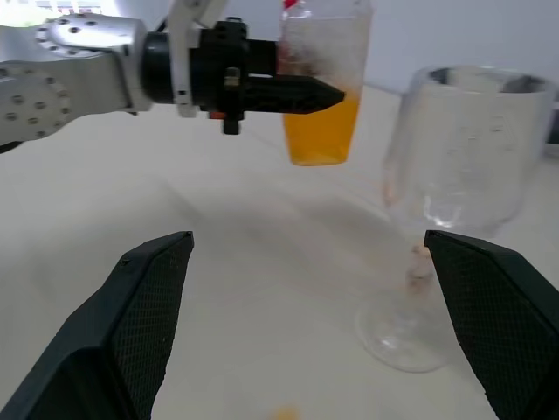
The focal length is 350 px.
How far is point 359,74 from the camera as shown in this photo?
0.844 ft

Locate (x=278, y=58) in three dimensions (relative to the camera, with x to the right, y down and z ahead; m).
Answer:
(0.004, -0.111, 0.249)

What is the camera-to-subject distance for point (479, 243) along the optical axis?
3.31 inches

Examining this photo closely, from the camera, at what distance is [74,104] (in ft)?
0.786

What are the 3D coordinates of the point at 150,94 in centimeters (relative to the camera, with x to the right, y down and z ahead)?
(-9.0, -8.5, 25.1)

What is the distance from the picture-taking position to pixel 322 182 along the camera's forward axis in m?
0.430

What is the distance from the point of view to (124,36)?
0.232 meters

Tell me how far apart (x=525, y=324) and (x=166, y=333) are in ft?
0.249

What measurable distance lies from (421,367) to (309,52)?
0.230 m

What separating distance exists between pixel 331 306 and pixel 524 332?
0.688ft

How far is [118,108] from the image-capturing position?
256 mm

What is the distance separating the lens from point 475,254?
8.0 centimetres

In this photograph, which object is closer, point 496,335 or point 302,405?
point 496,335

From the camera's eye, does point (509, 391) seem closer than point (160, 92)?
Yes

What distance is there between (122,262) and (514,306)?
0.081m

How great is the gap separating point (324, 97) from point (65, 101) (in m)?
0.183

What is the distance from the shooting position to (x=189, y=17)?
0.726ft

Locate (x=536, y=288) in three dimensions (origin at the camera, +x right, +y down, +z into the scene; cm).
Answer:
(5.2, 1.5, 6.7)

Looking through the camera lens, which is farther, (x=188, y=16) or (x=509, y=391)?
(x=188, y=16)

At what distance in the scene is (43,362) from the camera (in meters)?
0.055

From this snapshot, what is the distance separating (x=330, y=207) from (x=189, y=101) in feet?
0.645
